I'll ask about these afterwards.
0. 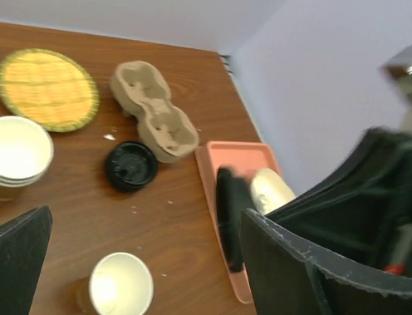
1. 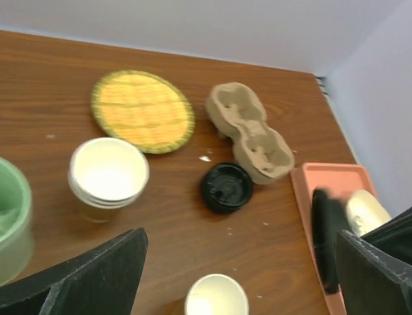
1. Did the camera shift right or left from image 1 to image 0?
right
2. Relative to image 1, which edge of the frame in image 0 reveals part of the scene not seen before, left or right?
right
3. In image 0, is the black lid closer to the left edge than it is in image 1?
yes
